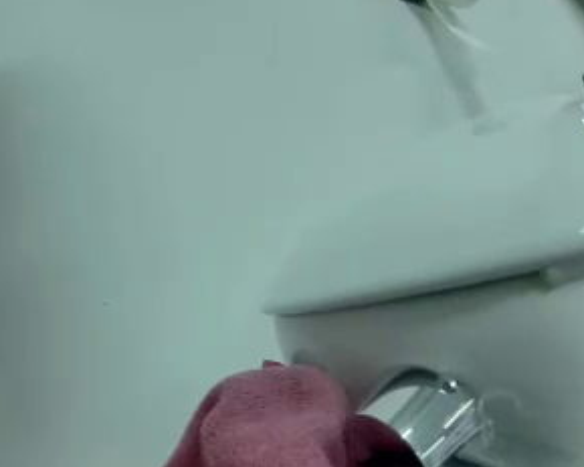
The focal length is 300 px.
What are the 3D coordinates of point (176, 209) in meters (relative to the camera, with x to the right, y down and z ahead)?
(-0.112, -0.028, 0.302)

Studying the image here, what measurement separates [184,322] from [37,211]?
176 millimetres

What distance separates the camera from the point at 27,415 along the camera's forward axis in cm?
19.1

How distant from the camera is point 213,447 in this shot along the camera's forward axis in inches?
2.97

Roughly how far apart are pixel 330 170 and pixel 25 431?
1.432ft

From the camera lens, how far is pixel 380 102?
465 millimetres

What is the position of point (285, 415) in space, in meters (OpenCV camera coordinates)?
(-0.002, 0.056, 0.083)

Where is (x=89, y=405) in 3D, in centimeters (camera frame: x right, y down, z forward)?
(-19.3, 14.5, 21.9)

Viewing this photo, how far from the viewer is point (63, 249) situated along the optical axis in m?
0.247

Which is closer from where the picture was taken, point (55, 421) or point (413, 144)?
point (55, 421)

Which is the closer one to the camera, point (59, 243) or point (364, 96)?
point (59, 243)

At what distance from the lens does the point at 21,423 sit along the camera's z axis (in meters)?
0.185

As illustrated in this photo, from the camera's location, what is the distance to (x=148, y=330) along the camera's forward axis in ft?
0.861

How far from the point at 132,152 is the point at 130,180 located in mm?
30

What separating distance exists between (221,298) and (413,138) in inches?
15.00

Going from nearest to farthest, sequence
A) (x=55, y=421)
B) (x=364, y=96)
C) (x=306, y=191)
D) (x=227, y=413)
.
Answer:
1. (x=227, y=413)
2. (x=55, y=421)
3. (x=306, y=191)
4. (x=364, y=96)

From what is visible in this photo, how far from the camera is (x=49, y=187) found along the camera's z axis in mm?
254

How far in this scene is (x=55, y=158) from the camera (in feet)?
0.859

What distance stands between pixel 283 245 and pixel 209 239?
8.2cm

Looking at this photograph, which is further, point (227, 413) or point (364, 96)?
point (364, 96)

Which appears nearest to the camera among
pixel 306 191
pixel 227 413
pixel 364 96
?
pixel 227 413

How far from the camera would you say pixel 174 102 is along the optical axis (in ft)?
1.072

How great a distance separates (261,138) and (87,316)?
10.22 inches
